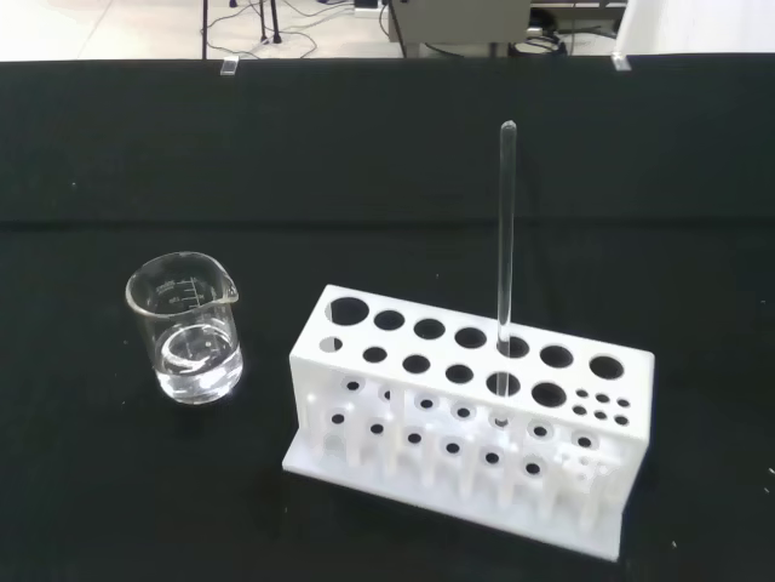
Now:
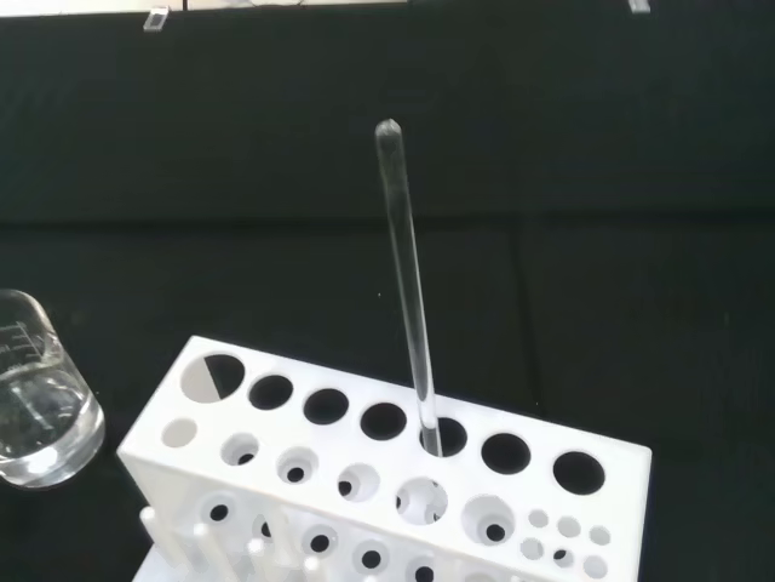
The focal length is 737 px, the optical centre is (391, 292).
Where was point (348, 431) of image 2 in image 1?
[447, 343]
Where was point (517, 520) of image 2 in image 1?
[568, 395]
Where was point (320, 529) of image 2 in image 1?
[413, 428]
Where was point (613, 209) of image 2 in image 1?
[611, 217]
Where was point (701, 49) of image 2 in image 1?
[673, 100]
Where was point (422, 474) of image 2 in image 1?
[501, 370]
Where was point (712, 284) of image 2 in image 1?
[687, 270]
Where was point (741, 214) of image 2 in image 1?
[707, 221]
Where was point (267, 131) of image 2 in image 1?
[334, 156]
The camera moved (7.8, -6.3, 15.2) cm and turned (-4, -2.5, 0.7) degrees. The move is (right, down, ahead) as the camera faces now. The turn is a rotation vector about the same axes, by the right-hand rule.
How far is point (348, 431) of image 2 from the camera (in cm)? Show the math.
Match in image 1: (447, 343)
Lens distortion: small
Without the rotation = (447, 343) rotated by (4, 2.5, -0.7) degrees = (480, 291)
Disparity in y = 291 - 431 = -140 px
Pixels from centre = 291 - 292 = -1 px
Depth = (focal length * move down - pixels from centre * move ahead) / disparity = (737 * (-6.3) - (-1) * 15.2) / (-140) = (-4643.1 - (-15.2)) / (-140) = -4627.9 / (-140) = 33.1 cm
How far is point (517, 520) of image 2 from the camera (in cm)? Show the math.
Match in image 1: (568, 395)
Lens distortion: small
Without the rotation = (568, 395) rotated by (4, 2.5, -0.7) degrees = (602, 341)
Disparity in y = 341 - 520 = -179 px
Pixels from centre = 341 - 292 = 49 px
Depth = (focal length * move down - pixels from centre * move ahead) / disparity = (737 * (-6.3) - 49 * 15.2) / (-179) = (-4643.1 - 744.8) / (-179) = -5387.9 / (-179) = 30.1 cm
